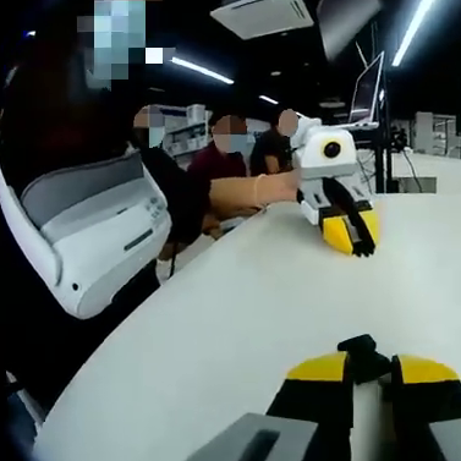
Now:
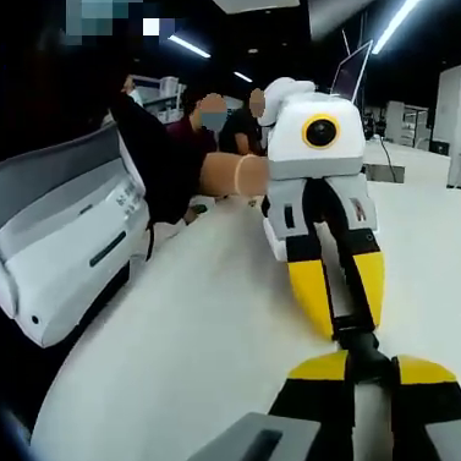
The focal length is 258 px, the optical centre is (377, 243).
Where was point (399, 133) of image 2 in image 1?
[430, 144]
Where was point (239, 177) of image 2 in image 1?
[258, 197]
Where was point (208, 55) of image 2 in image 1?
[231, 81]
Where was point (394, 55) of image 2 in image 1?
[415, 65]
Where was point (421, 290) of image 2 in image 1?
[426, 296]
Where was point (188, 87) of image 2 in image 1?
[214, 113]
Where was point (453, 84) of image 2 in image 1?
out of view
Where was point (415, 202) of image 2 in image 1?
[436, 209]
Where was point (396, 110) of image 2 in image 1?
[425, 121]
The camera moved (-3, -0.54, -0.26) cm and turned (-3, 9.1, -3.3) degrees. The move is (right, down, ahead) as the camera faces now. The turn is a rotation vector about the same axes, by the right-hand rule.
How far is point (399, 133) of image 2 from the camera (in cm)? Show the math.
Same point in image 1: (430, 144)
Lens distortion: too large to triangulate
Depth: about 527.4 cm
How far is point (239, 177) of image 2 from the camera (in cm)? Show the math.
Same point in image 1: (258, 197)
Lens distortion: too large to triangulate
Depth: about 31.3 cm
